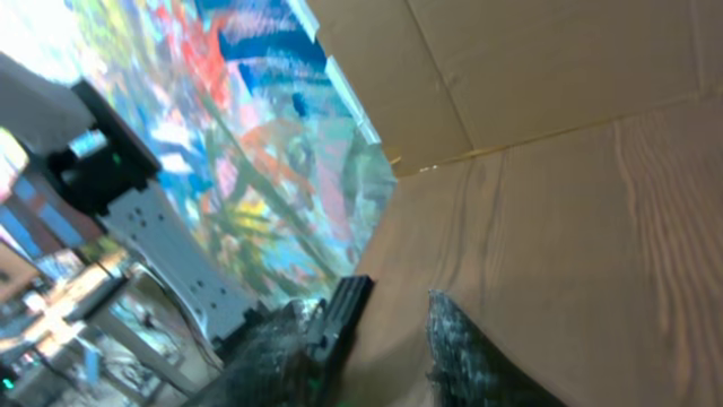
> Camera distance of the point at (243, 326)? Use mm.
Somewhere near 429 millimeters.
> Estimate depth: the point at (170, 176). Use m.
About 1.352 meters from the camera.
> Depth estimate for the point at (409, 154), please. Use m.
That's 0.887 meters.
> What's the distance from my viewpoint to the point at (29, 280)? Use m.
The camera is 2.463 meters from the point at (29, 280).
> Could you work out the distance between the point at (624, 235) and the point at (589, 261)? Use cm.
Roughly 5.7 centimeters in a straight line.
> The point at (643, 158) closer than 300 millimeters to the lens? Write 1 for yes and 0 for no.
0
